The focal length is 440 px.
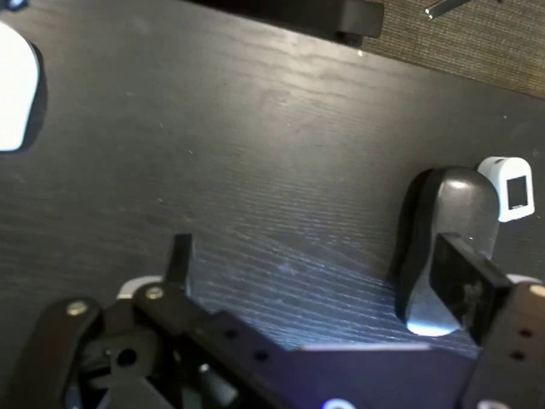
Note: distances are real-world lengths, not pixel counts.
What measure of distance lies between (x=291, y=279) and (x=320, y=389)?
1.235 feet

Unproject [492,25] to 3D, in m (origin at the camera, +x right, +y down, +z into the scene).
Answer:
(0.634, -0.520, 1.345)

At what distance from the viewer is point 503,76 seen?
1.396 metres

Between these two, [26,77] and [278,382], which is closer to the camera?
[278,382]

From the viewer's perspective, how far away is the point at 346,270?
1.517 ft

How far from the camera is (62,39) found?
355mm

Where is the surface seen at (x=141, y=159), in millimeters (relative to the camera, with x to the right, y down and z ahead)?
(-119, -40, 388)

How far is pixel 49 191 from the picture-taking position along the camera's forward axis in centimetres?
37.2

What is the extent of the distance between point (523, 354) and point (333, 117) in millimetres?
358

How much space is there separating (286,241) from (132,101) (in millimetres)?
197

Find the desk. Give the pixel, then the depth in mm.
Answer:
(237, 141), 408 mm

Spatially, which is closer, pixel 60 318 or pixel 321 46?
pixel 60 318

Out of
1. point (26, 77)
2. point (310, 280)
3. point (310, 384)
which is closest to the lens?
point (310, 384)

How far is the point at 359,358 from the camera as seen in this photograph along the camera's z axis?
96 millimetres

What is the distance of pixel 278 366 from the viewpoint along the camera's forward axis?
82mm

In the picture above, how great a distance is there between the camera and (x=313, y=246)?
44.8 cm

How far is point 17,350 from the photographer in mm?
387

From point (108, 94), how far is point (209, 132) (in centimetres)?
9.4
